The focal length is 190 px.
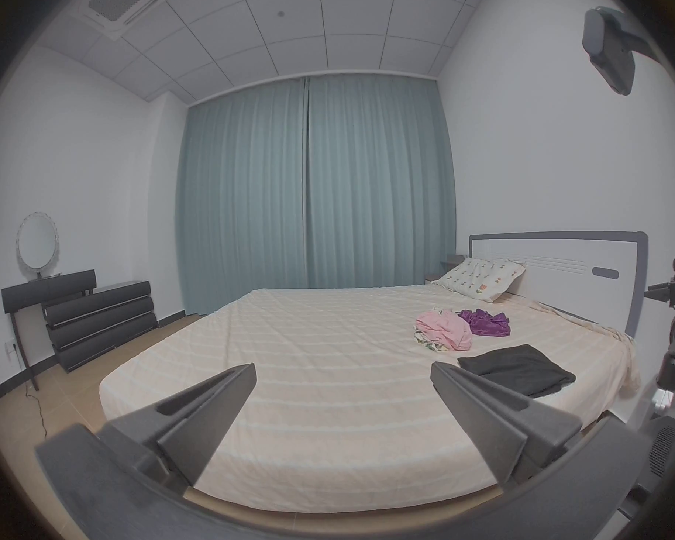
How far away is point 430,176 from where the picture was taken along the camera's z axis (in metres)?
1.821

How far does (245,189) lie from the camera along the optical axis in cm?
189.1

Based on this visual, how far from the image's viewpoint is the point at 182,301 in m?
2.058

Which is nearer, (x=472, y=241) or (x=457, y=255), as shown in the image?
(x=472, y=241)

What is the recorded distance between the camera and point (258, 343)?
69.4 centimetres

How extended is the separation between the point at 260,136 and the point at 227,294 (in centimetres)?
184.9

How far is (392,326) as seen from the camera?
2.734ft

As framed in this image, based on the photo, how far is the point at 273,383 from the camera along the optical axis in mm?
468

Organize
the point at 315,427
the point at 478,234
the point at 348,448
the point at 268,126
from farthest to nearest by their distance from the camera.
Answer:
1. the point at 268,126
2. the point at 478,234
3. the point at 315,427
4. the point at 348,448

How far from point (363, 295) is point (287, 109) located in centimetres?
219.8

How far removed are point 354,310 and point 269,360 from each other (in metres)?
0.597

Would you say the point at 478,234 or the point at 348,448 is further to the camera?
the point at 478,234

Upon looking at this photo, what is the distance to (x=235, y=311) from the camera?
1073mm

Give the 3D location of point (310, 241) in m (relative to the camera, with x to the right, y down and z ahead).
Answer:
(-0.271, -0.289, 1.937)

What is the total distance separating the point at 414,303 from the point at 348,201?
4.003 feet

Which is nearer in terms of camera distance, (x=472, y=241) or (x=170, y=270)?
(x=472, y=241)

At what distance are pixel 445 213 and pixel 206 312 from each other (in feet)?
9.945

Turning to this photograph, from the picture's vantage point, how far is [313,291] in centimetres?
160.3

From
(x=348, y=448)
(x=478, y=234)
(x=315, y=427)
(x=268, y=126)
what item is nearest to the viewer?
(x=348, y=448)

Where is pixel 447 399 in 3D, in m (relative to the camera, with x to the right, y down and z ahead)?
(0.051, 0.060, 0.070)

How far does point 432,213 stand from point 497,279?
109.9 centimetres

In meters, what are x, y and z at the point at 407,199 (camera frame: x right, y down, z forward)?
(0.719, -0.732, 1.852)

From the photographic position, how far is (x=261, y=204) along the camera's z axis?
190.6 cm
